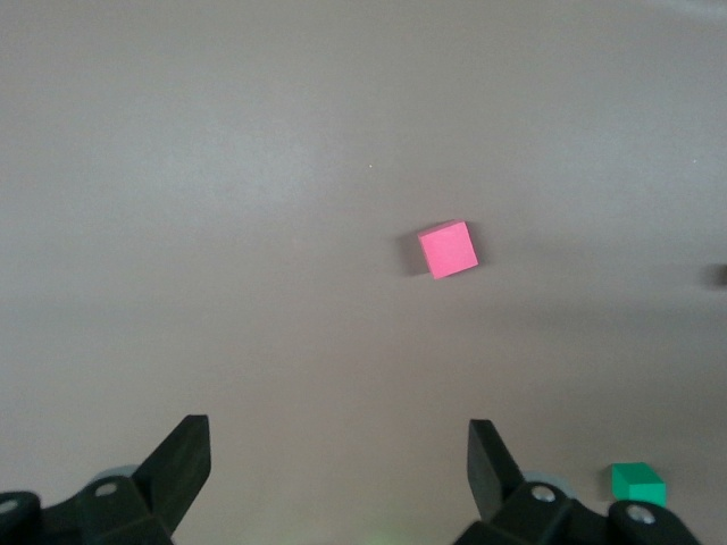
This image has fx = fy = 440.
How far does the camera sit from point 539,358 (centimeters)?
Roughly 64.4 cm.

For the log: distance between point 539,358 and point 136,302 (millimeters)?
Roughly 607 mm.

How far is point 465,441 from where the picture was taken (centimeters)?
Roughly 67.2 cm.

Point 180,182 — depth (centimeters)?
Roughly 62.9 cm.

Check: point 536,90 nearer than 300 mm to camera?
No.

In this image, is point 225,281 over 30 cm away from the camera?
Yes.

